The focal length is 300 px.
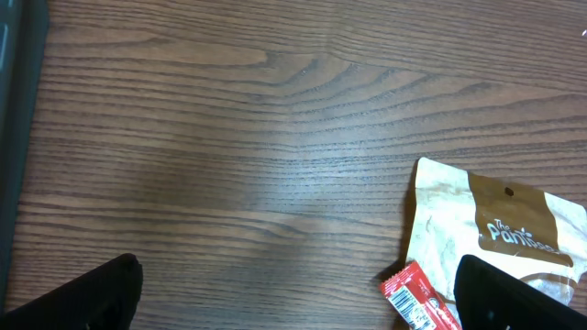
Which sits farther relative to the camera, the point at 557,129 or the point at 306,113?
the point at 557,129

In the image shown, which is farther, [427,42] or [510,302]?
[427,42]

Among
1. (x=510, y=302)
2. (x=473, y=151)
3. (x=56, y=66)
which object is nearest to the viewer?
(x=510, y=302)

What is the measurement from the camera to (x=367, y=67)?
23.7 centimetres

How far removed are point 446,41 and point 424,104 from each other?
5.8cm

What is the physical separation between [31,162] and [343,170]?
0.22m

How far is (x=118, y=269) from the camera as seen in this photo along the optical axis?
8.2 cm

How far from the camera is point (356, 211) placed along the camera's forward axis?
0.750ft

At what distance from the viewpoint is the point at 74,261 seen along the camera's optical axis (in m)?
0.21

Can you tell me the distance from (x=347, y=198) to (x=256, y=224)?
7.1 centimetres

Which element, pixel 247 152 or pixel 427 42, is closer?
pixel 247 152

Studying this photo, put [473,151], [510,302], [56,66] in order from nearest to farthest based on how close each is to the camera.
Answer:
[510,302]
[56,66]
[473,151]

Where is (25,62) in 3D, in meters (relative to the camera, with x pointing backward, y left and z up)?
(-0.196, 0.179, 0.069)

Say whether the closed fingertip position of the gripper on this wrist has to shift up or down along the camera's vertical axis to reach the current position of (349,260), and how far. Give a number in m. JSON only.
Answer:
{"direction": "down", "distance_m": 0.038}

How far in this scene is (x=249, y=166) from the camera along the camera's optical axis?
22.2cm

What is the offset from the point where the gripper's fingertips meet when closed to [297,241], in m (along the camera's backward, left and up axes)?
(-0.127, -0.003, -0.023)

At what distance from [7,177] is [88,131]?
5.6cm

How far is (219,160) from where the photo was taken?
0.722 ft

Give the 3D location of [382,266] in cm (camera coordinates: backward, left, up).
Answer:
(-22.8, -6.7, -7.7)

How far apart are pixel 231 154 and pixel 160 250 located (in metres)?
0.09

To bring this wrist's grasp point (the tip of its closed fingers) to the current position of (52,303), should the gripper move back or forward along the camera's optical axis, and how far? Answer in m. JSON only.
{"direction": "back", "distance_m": 0.033}

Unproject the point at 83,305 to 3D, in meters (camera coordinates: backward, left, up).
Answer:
(-0.069, 0.049, -0.033)

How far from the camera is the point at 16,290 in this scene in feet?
0.66

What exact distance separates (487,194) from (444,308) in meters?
0.09

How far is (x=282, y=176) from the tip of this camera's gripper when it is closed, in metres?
0.13

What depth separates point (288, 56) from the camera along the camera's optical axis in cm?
23.0

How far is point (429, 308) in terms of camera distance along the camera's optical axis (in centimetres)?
20.7
